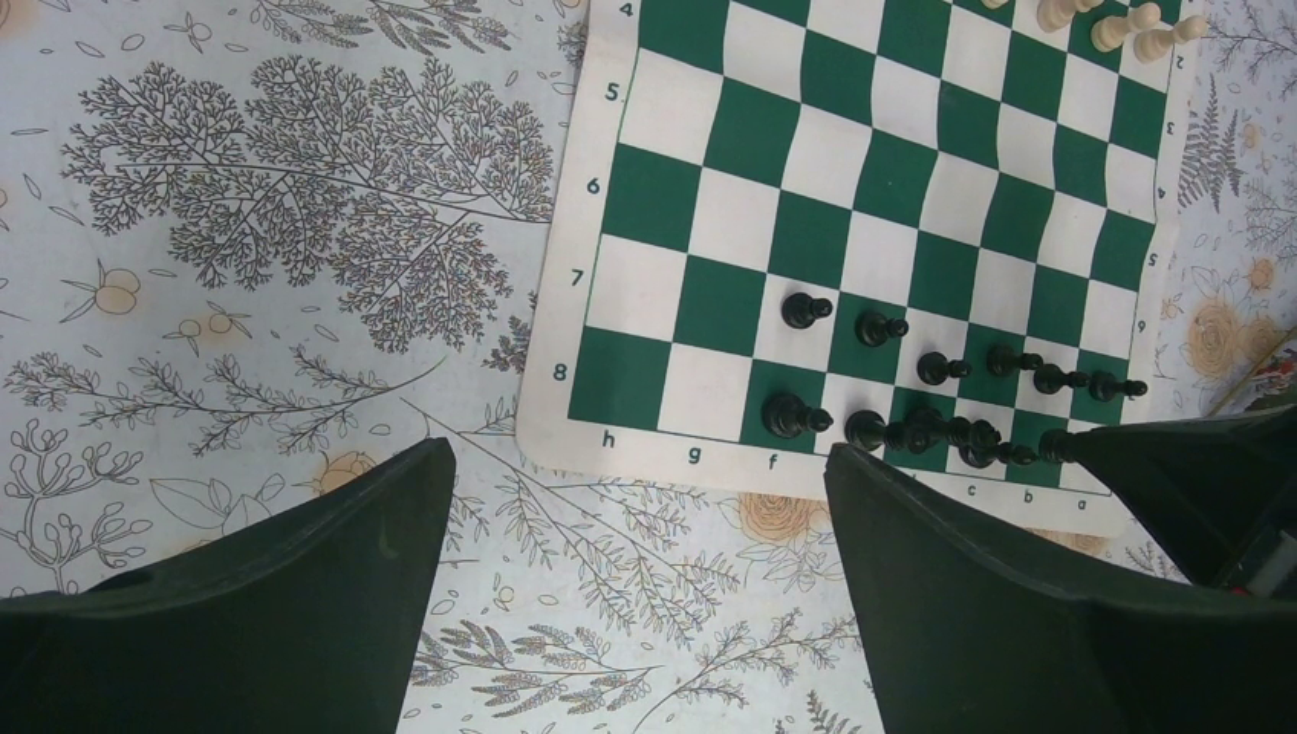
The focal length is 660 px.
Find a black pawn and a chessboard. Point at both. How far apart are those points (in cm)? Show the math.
Black pawn: pixel (803, 309), depth ≈ 28.2 cm
Chessboard: pixel (884, 161), depth ≈ 29.9 cm
Difference in the image plane ≈ 8.1 cm
Depth difference = 29.9 − 28.2 = 1.7 cm
Distance = √(difference in the image plane² + depth difference²) = √(8.1² + 1.7²) = 8.3 cm
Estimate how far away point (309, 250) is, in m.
0.229
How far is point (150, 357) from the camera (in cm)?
21.5
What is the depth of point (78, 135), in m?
0.208
